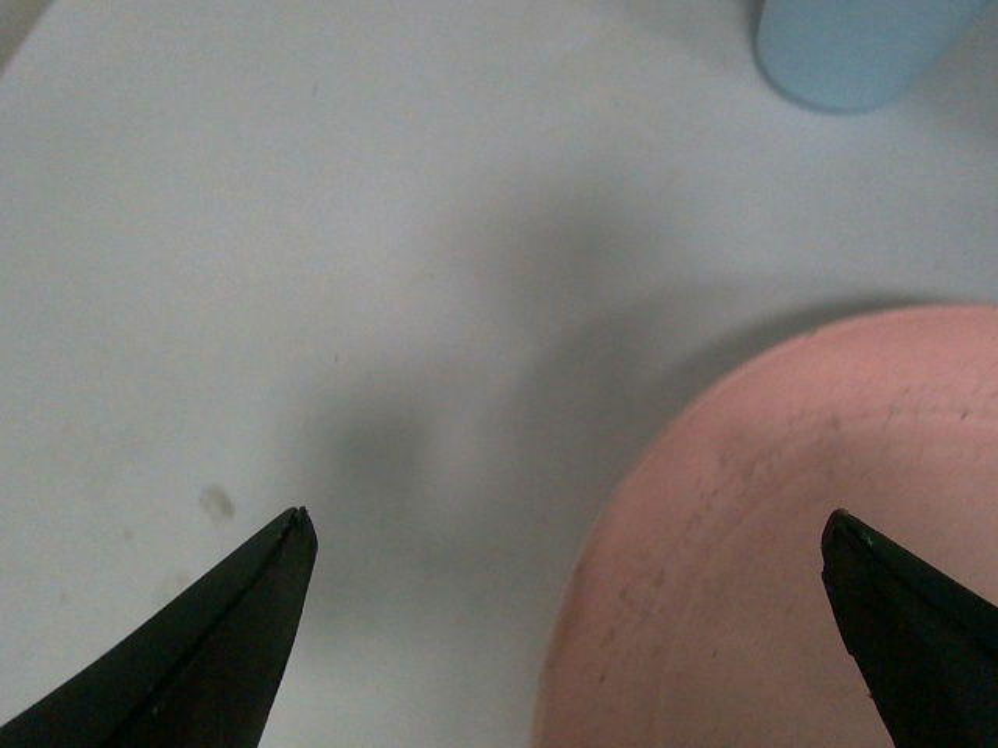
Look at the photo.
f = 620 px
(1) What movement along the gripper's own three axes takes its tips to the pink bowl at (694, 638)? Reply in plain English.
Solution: 1.6 inches to the right, 2.5 inches down and 1.0 inches forward to reach the pink bowl.
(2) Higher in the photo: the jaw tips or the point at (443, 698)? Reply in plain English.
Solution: In the photo, the jaw tips appear higher than the point at (443, 698).
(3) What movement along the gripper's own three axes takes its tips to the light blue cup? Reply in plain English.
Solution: 3.9 inches to the right, 2.4 inches up and 5.5 inches forward to reach the light blue cup.
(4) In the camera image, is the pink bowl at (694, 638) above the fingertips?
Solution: No.
